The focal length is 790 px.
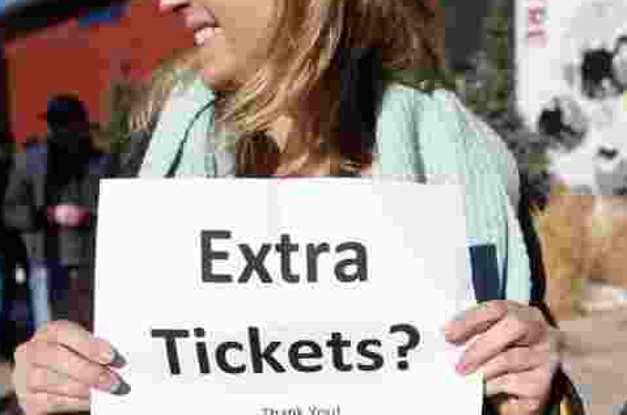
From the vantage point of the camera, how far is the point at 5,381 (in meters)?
6.46

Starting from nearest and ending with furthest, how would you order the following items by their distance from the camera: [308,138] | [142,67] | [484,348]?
[484,348]
[308,138]
[142,67]

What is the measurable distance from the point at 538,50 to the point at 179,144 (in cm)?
1532

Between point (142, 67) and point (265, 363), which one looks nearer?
point (265, 363)

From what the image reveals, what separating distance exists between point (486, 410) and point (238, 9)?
0.72m

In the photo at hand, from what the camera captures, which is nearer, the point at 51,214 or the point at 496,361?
the point at 496,361

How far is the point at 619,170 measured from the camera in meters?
14.5

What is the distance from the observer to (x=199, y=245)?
3.59 ft

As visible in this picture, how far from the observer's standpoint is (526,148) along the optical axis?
1206 cm

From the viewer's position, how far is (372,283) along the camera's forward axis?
3.55 ft

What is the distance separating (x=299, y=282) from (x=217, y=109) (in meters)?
0.37

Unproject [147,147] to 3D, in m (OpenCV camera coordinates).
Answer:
(-0.28, -0.10, 1.38)

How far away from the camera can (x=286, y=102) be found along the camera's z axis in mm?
1204

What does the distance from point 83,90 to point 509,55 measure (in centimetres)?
1754

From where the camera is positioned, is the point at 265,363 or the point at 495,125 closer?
the point at 265,363

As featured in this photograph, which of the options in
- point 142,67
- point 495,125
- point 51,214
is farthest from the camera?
point 142,67

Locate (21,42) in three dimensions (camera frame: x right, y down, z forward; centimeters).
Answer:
(-1084, -614, 3046)

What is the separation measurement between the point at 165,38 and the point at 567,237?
16.6 m

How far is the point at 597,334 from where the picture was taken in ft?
24.8

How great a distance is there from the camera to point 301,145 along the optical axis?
126 cm

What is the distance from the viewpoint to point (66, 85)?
28.2 meters

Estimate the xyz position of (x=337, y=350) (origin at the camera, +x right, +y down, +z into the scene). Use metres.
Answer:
(0.03, 0.20, 1.10)

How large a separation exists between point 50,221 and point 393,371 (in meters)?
5.07
